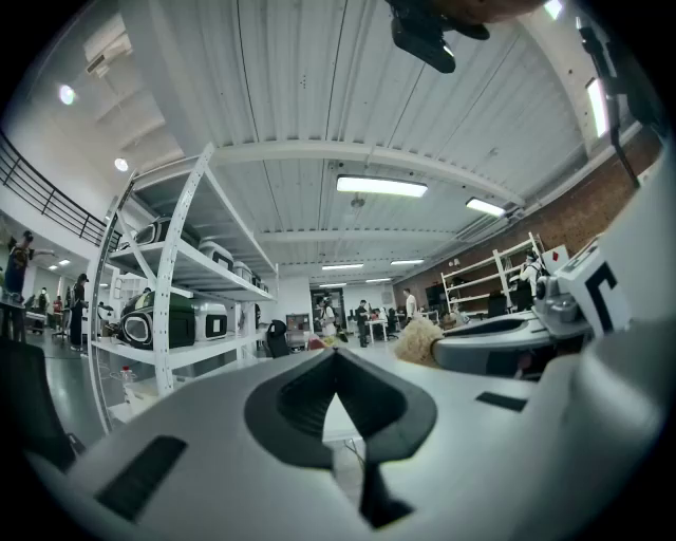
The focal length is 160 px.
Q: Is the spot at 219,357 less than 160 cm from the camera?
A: No.
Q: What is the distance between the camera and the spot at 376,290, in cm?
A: 613.5 cm.
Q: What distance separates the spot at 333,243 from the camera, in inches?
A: 156.2 in.
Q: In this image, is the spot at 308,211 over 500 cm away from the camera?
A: No.
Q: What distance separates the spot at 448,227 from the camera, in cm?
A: 364.4 cm.
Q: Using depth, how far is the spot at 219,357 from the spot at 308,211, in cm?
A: 428.1 cm.
